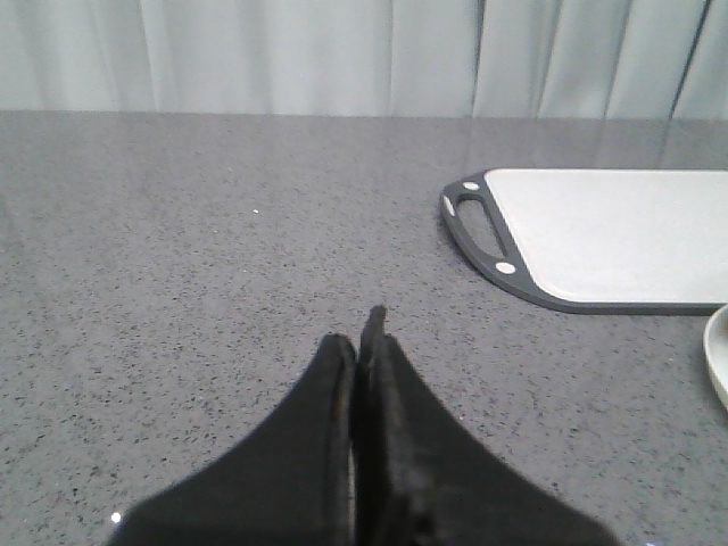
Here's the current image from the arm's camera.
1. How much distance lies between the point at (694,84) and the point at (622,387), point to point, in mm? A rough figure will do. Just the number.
587
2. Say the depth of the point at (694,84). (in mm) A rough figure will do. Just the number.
759
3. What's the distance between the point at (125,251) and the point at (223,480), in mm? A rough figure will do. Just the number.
446
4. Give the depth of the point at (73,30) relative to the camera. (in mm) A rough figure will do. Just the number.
693
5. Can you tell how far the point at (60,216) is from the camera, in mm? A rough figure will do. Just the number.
520
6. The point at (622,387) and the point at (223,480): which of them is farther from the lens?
point at (622,387)
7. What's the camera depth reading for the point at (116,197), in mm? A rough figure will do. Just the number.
555
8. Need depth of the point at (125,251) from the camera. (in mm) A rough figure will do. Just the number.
470
